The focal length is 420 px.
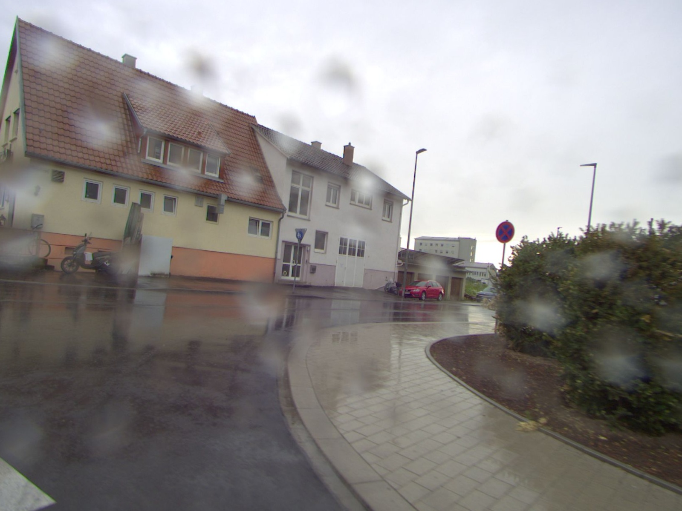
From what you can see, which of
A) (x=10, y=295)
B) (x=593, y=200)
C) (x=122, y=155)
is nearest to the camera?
(x=10, y=295)

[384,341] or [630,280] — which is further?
[384,341]

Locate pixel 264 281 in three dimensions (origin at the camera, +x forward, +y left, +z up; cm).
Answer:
(2274, 420, -137)

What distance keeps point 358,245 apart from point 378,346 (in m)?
20.2

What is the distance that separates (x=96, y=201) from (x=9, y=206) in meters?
3.64

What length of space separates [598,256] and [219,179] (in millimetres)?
18625

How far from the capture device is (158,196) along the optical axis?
18179mm

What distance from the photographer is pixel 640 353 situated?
14.5 ft

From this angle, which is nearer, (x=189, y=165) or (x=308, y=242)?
(x=189, y=165)

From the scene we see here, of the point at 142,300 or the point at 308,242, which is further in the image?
the point at 308,242

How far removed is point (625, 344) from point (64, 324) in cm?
1751

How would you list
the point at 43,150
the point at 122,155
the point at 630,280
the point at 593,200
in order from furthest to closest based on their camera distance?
1. the point at 593,200
2. the point at 122,155
3. the point at 43,150
4. the point at 630,280

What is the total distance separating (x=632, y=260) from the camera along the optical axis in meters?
4.75

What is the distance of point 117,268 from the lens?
50.5 ft

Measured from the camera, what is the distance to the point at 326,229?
26.0 meters

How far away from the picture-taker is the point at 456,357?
800cm

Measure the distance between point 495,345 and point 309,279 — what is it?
1650 centimetres

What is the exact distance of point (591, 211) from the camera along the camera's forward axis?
21.6 m

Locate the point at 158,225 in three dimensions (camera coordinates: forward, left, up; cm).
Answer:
(1822, 801, 127)

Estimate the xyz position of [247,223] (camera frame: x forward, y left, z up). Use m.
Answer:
(21.68, 4.87, 1.57)

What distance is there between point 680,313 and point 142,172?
1812cm

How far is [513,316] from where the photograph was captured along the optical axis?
9084mm

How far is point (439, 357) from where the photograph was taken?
7.99 meters
